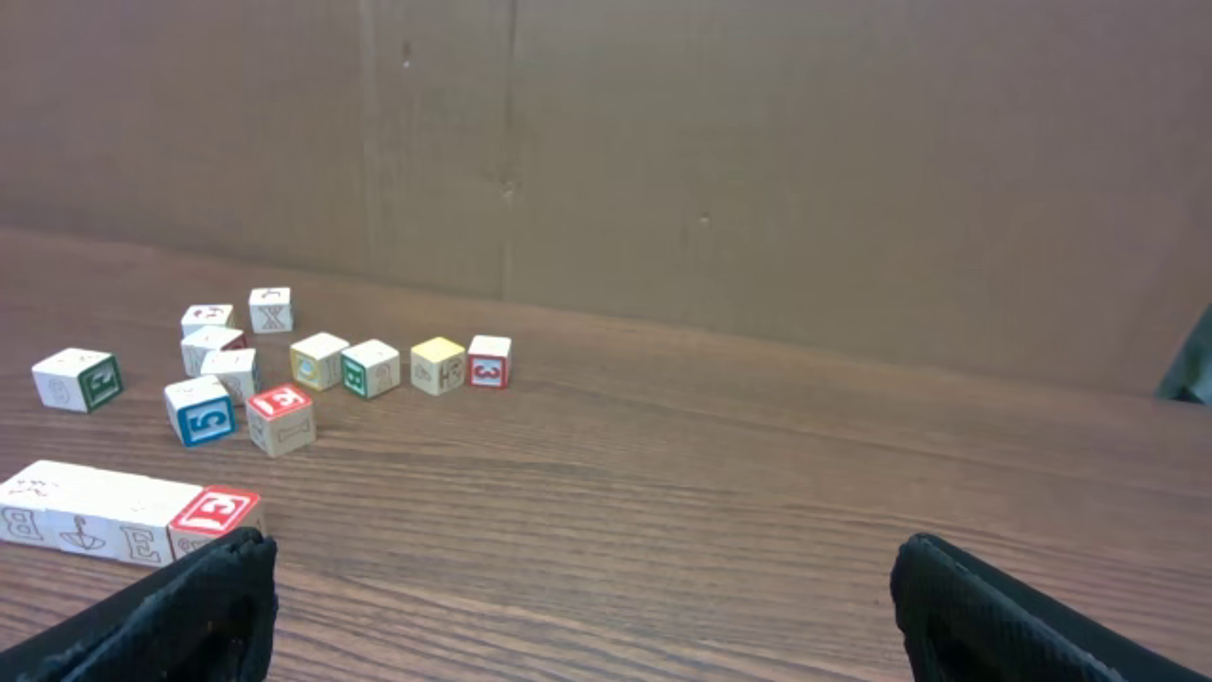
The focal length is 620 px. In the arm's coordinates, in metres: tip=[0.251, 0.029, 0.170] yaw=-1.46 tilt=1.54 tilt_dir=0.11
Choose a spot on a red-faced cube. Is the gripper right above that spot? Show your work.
Red-faced cube: at (489, 349)
Spot straight below the gripper: below the picture
Error right in the picture: about -0.074 m
Error up in the picture: about 0.351 m
Picture right, in the arm's axes = (cos(yaw), sin(yaw)) = (cos(-1.46), sin(-1.46)) = (0.111, -0.994)
Picture up, in the arm's axes = (-sin(yaw), cos(yaw)) = (0.994, 0.111)
Move = error right * picture right + error up * picture up = -0.074 * (0.111, -0.994) + 0.351 * (0.994, 0.111) = (0.341, 0.113) m
Target = tip + move = (0.251, 0.029) + (0.341, 0.113) = (0.592, 0.142) m
Distance to move = sqrt(0.341^2 + 0.113^2) = 0.359 m
Lined up (within 0.02 m)? 0.359 >= 0.02, so no
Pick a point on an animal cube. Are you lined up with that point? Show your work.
Animal cube: at (317, 351)
Spot straight below the gripper: below the picture
Error right in the picture: about -0.194 m
Error up in the picture: about 0.324 m
Picture right, in the arm's axes = (cos(yaw), sin(yaw)) = (cos(-1.46), sin(-1.46)) = (0.111, -0.994)
Picture up, in the arm's axes = (-sin(yaw), cos(yaw)) = (0.994, 0.111)
Move = error right * picture right + error up * picture up = -0.194 * (0.111, -0.994) + 0.324 * (0.994, 0.111) = (0.301, 0.229) m
Target = tip + move = (0.251, 0.029) + (0.301, 0.229) = (0.552, 0.258) m
Distance to move = sqrt(0.301^2 + 0.229^2) = 0.378 m
Lined up (within 0.02 m)? 0.378 >= 0.02, so no
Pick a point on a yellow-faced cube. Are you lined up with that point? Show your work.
Yellow-faced cube: at (440, 357)
Spot straight below the gripper: below the picture
Error right in the picture: about -0.107 m
Error up in the picture: about 0.334 m
Picture right, in the arm's axes = (cos(yaw), sin(yaw)) = (cos(-1.46), sin(-1.46)) = (0.111, -0.994)
Picture up, in the arm's axes = (-sin(yaw), cos(yaw)) = (0.994, 0.111)
Move = error right * picture right + error up * picture up = -0.107 * (0.111, -0.994) + 0.334 * (0.994, 0.111) = (0.320, 0.143) m
Target = tip + move = (0.251, 0.029) + (0.320, 0.143) = (0.571, 0.172) m
Distance to move = sqrt(0.320^2 + 0.143^2) = 0.350 m
Lined up (within 0.02 m)? 0.350 >= 0.02, so no
